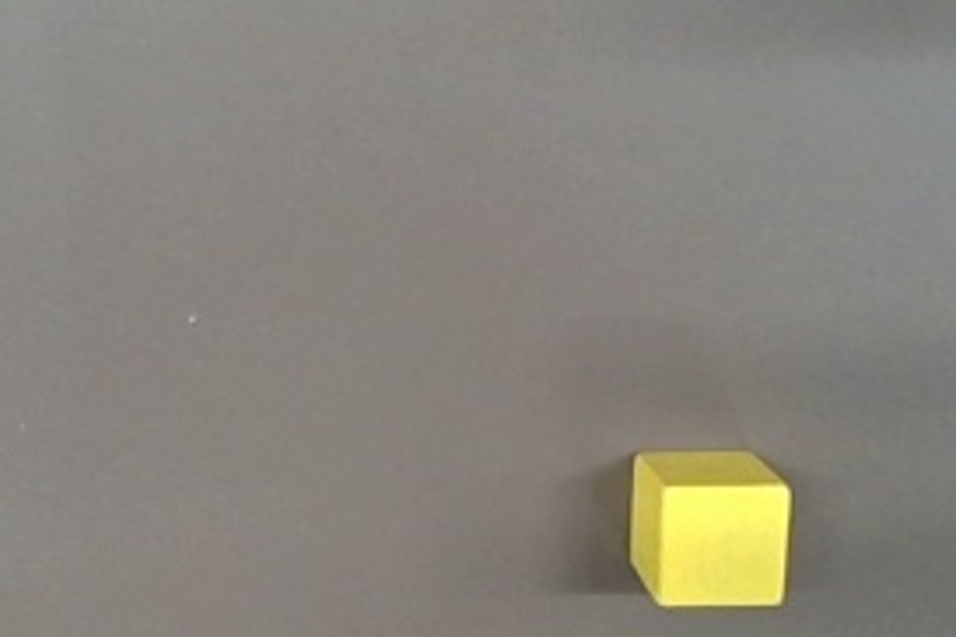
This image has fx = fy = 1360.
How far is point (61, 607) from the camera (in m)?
0.587
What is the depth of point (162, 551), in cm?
58.0
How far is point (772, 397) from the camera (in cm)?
55.8
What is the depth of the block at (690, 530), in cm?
52.0
